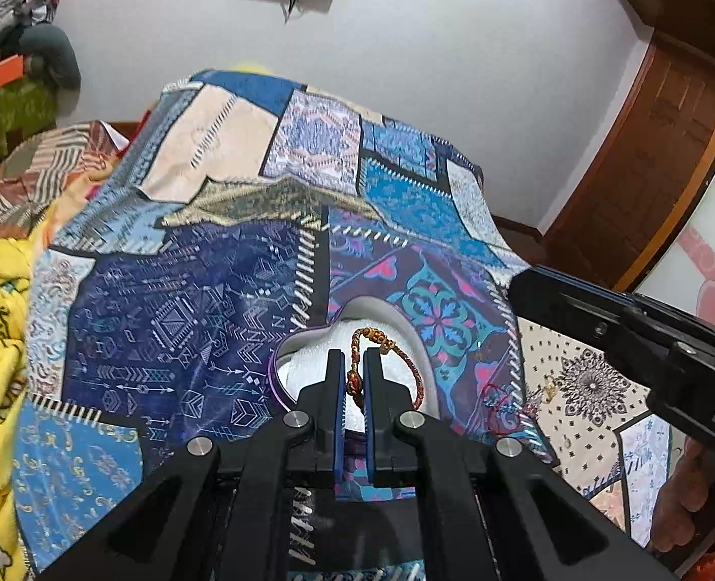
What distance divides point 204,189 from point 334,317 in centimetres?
29.9

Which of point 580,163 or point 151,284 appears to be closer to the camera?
point 151,284

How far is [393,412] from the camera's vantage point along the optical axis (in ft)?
0.286

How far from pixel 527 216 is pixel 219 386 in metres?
2.311

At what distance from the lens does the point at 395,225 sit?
0.371 m

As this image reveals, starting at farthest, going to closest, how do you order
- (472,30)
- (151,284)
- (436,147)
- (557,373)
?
(472,30) > (436,147) > (557,373) > (151,284)

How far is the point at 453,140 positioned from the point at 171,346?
1.648m

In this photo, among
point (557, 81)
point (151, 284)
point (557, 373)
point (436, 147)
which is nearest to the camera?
point (151, 284)

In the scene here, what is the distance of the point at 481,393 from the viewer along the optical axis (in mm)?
232

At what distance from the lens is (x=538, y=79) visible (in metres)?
1.189

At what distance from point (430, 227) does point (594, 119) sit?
1989mm

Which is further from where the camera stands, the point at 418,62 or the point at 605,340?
the point at 418,62

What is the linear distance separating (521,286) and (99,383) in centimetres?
24.7

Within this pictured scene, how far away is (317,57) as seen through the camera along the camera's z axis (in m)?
1.032

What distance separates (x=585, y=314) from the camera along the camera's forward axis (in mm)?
80

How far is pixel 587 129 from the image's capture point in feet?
4.741

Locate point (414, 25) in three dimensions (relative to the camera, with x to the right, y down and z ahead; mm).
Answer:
(249, -1134, 965)

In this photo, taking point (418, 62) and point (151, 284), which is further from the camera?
point (418, 62)

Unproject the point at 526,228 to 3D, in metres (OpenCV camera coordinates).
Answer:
(1.253, -0.452, 2.041)

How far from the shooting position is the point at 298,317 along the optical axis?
0.690 feet

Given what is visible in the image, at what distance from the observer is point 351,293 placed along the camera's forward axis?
0.237m

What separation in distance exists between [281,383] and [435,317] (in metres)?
0.149

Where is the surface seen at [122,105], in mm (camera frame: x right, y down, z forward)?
(-1065, -822, 918)
